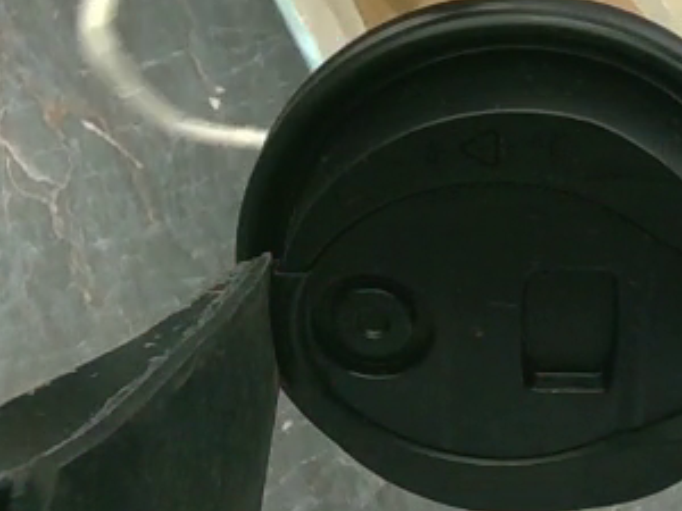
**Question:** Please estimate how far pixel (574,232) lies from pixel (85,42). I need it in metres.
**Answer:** Around 0.393 m, point to point.

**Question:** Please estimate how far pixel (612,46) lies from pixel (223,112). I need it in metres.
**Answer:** Around 0.392 m, point to point.

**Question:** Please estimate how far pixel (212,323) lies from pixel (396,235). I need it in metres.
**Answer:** Around 0.029 m, point to point.

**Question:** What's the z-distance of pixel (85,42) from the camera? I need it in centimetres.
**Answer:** It's about 48.2 cm away.

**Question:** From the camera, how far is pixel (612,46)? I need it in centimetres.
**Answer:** Approximately 13.0 cm.

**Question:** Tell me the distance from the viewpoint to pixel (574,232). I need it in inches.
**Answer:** The camera is 5.2 in from pixel (574,232).

